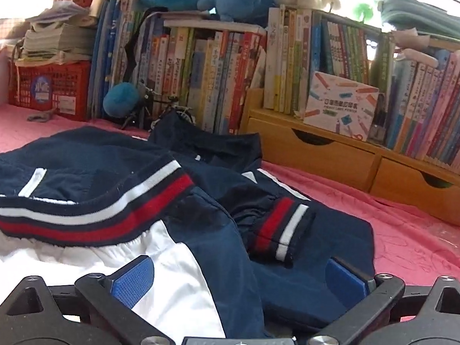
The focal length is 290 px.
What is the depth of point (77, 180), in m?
0.277
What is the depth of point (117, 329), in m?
0.060
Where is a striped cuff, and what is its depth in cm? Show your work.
Position in the image: (275, 236)
Edges: (262, 221), (298, 238)
Size in pixels = √((298 − 262)² + (238 − 221)²) = 40 px
Actual size ≈ 3.9 cm
Distance = focal length × actual size ÷ size in pixels = 290 × 3.9 ÷ 40 = 28.3 cm
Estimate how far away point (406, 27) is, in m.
0.406
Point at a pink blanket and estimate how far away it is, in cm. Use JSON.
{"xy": [407, 252], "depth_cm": 33.0}
